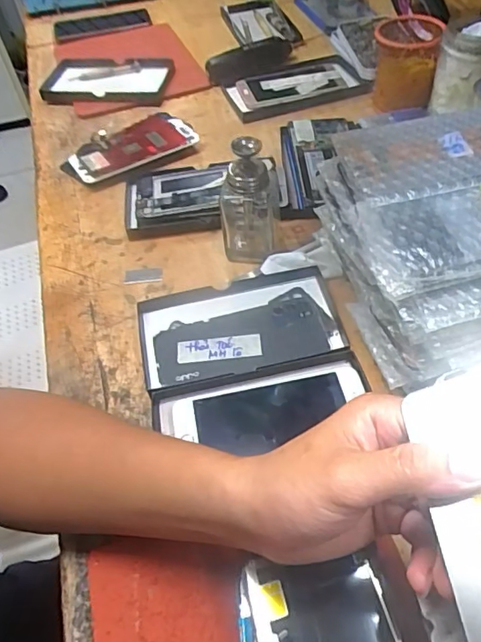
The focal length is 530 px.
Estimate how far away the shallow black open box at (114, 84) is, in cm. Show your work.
Edge pixels: (44, 81), (169, 81)
Actual size ≈ 18.4 cm
Size in pixels = 169 - 44 = 125 px
Depth = focal length · actual size / size in pixels = 530 · 18.4 / 125 = 78.0 cm
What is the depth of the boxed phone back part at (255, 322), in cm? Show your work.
Edge pixels: (140, 348), (334, 307)
Actual size ≈ 18.4 cm
Size in pixels = √((334 - 140)² + (348 - 307)²) = 198 px
Depth = focal length · actual size / size in pixels = 530 · 18.4 / 198 = 49.3 cm
